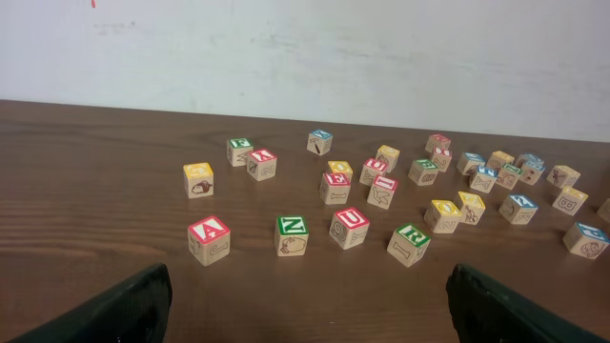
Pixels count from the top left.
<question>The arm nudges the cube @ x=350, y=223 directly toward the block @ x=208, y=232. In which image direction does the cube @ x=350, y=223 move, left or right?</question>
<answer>left</answer>
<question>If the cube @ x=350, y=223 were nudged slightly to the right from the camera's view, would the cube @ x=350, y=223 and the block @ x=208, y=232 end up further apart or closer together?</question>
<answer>further apart</answer>
